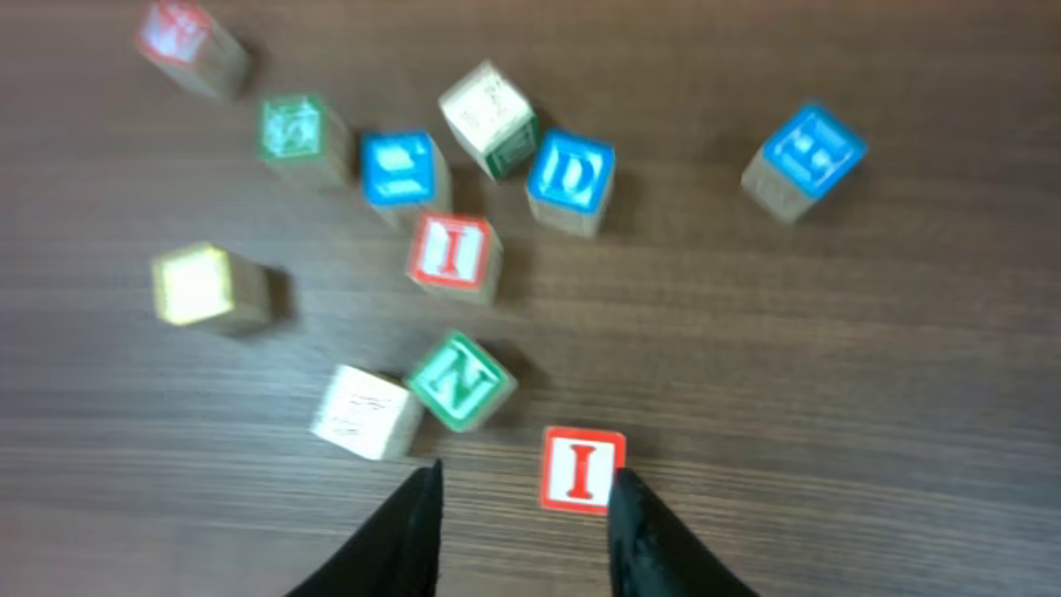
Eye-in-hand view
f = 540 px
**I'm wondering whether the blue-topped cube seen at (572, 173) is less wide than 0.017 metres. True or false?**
False.

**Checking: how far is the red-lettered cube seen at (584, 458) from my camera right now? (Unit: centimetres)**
About 19.8 centimetres.

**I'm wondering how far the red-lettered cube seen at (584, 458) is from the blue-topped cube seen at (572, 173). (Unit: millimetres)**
About 114 millimetres.

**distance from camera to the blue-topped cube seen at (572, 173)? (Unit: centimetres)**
About 22.4 centimetres.

